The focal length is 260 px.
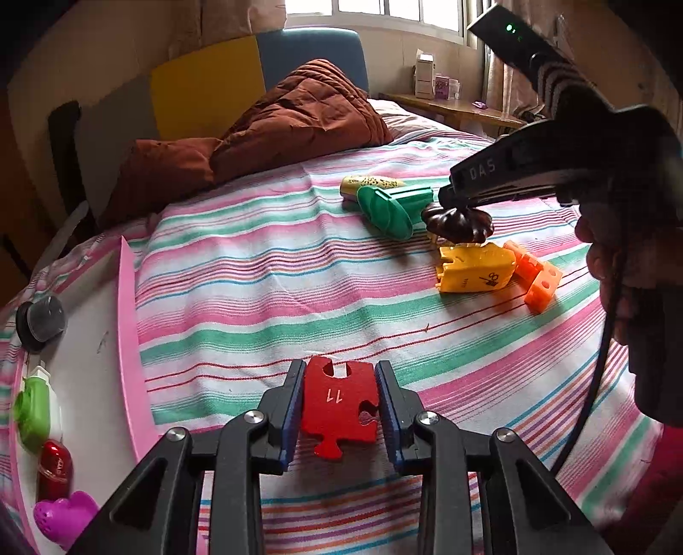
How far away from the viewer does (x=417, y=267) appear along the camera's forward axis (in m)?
0.200

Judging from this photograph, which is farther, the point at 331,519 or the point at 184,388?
the point at 184,388

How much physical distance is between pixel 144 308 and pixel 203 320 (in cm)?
7.1

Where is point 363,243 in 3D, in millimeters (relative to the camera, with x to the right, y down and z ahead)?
(21, -48, 222)

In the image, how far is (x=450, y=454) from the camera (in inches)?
2.20

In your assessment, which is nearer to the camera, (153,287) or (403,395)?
(403,395)

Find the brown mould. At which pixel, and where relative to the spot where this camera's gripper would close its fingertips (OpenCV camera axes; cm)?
(459, 222), offset (9.4, -9.4, 5.4)

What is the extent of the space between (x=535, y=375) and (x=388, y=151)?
38.1 cm

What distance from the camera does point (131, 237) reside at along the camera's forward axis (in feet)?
0.886

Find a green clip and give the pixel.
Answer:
(32, 410)

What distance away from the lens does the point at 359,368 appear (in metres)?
0.111

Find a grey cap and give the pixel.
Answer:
(42, 320)

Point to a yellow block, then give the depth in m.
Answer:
[474,267], 0.164 m

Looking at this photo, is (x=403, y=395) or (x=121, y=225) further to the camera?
(x=121, y=225)

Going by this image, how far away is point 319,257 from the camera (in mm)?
207

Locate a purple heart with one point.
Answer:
[64,516]

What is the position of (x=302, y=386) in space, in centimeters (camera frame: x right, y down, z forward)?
(-1.4, 3.5, 10.0)

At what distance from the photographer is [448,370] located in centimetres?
13.9

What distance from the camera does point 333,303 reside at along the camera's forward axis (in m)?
0.176

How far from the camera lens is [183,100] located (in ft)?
1.801

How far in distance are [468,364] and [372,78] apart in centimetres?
133.1

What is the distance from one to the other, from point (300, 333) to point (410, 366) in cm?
6.9

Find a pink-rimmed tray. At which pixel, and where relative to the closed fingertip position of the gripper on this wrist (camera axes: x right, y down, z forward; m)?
[128,341], offset (-0.142, -0.005, 0.002)
